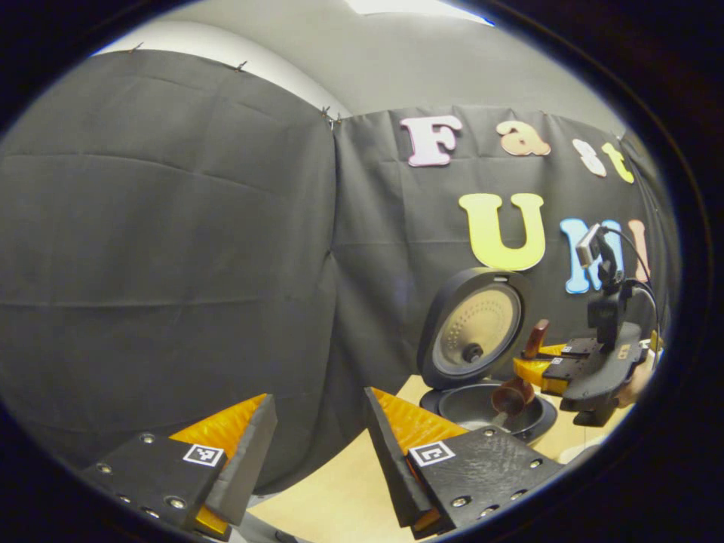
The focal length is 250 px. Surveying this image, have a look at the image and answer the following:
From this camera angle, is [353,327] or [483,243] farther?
[353,327]

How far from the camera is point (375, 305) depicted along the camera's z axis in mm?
958

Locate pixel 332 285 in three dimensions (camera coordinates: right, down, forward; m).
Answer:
(-0.124, 0.066, 0.998)

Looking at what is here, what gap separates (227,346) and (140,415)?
1.210 ft

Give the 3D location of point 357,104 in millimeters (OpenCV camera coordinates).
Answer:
(80, -2594, 2564)

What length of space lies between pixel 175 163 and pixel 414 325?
3.360 ft

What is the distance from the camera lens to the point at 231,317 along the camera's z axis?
0.599m

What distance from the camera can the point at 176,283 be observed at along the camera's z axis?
47.0 centimetres

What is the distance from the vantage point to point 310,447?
79.0 centimetres

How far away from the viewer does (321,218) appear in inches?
38.67

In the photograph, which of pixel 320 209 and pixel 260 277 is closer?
pixel 260 277

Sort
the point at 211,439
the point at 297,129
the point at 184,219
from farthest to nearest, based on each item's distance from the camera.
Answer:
the point at 297,129 > the point at 184,219 > the point at 211,439

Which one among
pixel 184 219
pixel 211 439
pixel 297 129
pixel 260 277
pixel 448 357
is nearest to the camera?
pixel 211 439

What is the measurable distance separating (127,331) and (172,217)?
0.353 m

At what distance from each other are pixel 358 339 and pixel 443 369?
0.571 meters

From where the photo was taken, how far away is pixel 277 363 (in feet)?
2.352

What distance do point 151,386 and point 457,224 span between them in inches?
45.61

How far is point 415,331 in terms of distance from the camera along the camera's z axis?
0.901 metres

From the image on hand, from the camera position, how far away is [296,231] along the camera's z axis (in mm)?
852

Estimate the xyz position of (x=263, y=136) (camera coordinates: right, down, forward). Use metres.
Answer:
(-0.353, -0.606, 0.740)

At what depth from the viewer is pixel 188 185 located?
0.498 m

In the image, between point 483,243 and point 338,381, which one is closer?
point 483,243

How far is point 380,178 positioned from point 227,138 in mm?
673
